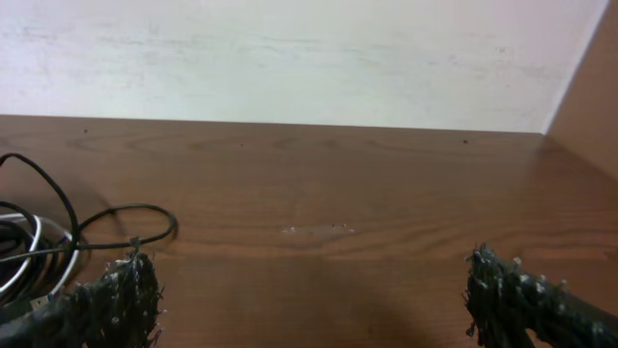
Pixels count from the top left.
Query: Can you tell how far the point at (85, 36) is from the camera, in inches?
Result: About 20.1 inches from the camera.
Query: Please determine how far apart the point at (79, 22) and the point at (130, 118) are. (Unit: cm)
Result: About 16.8 centimetres, straight-line.
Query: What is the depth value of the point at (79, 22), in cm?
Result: It's about 49.9 centimetres away.
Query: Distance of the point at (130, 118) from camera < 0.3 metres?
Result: no
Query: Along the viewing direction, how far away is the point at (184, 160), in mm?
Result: Looks like 472 millimetres.
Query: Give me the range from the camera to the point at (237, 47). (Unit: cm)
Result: Around 53.4 centimetres.
